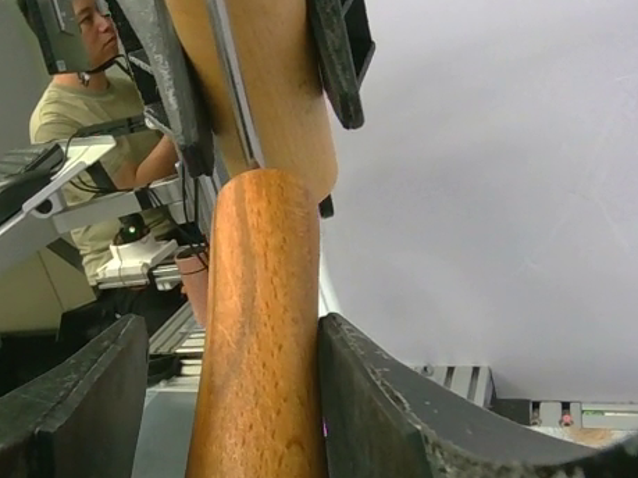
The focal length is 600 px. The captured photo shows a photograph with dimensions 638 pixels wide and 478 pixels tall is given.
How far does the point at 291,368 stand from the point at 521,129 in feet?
1.870

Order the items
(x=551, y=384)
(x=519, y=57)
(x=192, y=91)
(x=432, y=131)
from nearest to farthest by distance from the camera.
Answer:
1. (x=192, y=91)
2. (x=519, y=57)
3. (x=432, y=131)
4. (x=551, y=384)

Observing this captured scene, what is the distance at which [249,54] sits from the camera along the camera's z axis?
167 millimetres

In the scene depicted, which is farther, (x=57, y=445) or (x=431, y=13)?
(x=431, y=13)

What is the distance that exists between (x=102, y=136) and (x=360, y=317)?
395 millimetres

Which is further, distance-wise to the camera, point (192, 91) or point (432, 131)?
point (432, 131)

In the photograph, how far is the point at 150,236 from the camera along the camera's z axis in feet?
4.613

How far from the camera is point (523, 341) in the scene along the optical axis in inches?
28.89

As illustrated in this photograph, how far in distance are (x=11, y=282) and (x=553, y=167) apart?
2373mm

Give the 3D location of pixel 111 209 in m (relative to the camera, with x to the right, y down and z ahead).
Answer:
(-0.283, -0.041, 0.792)

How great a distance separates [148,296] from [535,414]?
95.1 cm

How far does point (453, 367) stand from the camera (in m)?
0.776

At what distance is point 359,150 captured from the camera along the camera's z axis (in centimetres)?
70.5

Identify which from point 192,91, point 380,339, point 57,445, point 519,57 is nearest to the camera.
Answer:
point 57,445

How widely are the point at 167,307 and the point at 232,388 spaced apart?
1.300 m

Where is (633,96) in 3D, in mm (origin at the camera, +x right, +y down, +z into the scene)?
(284, -130, 597)

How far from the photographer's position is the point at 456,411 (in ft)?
0.287

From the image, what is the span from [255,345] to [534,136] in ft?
1.880

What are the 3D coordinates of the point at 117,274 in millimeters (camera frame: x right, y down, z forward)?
(-477, 84, 1371)

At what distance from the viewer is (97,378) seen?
94 millimetres

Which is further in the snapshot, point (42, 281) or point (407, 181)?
point (42, 281)

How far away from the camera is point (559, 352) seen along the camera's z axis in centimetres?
72.4

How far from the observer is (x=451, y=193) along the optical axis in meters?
0.690
